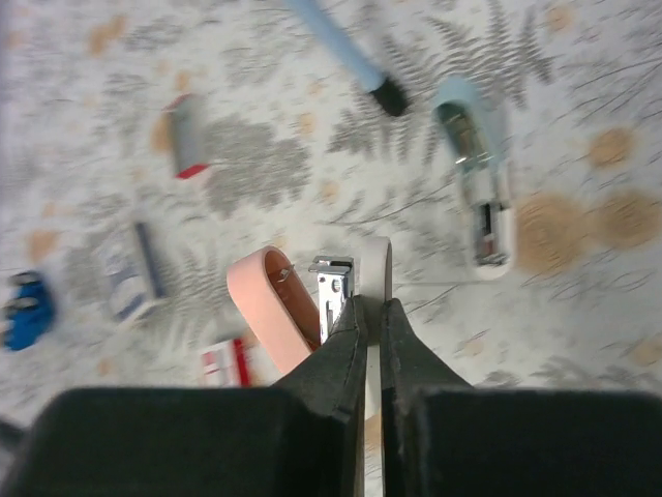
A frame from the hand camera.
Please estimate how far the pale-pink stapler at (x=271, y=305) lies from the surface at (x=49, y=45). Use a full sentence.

Taking depth into account, the pale-pink stapler at (x=271, y=305) and the surface at (x=49, y=45) are 63.6 centimetres apart.

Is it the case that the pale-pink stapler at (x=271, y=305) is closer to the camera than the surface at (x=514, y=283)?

Yes

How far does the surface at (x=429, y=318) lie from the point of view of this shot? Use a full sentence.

The surface at (x=429, y=318) lies at roughly 27.6 centimetres from the camera.

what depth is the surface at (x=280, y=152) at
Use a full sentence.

The range from the camera to the surface at (x=280, y=152) is 35.9 centimetres.

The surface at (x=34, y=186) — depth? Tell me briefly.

The depth of the surface at (x=34, y=186) is 61.4 centimetres.

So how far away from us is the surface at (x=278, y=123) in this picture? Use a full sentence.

From the lens, the surface at (x=278, y=123) is about 36.2 centimetres away.

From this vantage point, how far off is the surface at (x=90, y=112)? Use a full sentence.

By my estimate, the surface at (x=90, y=112) is 53.9 centimetres from the camera.

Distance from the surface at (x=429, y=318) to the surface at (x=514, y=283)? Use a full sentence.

The surface at (x=429, y=318) lies at a distance from the surface at (x=514, y=283) of about 5.7 centimetres.

